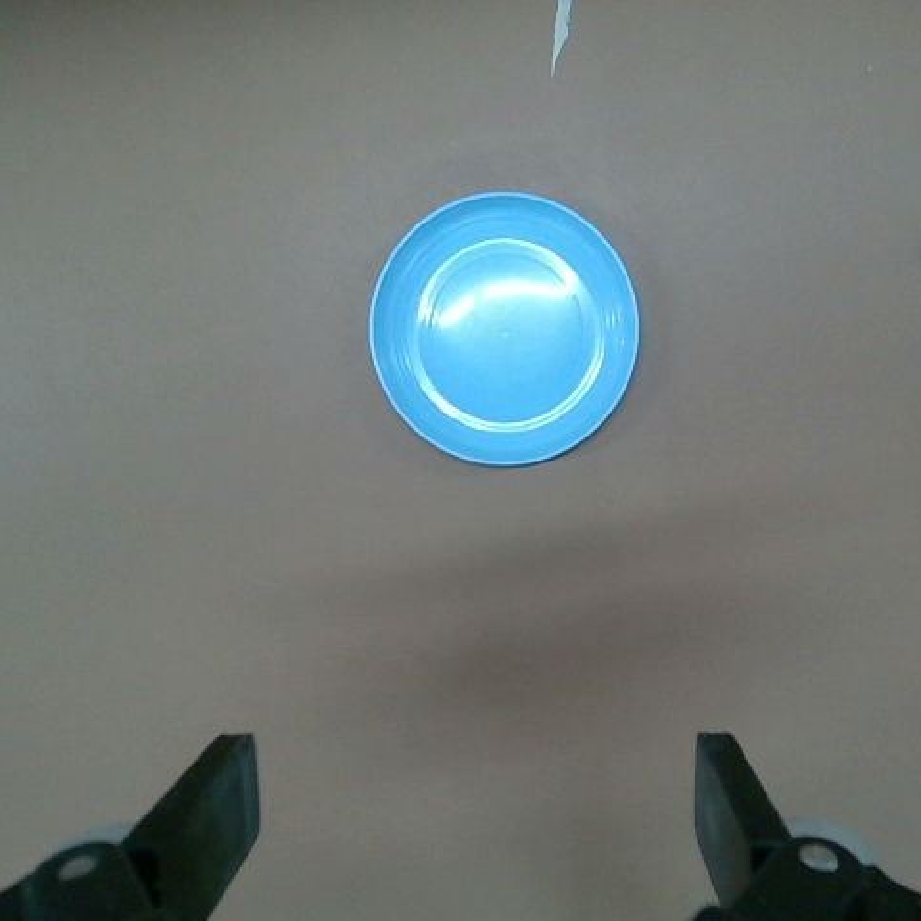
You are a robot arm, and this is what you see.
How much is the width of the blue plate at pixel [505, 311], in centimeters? Around 19.6 cm, I'd say.
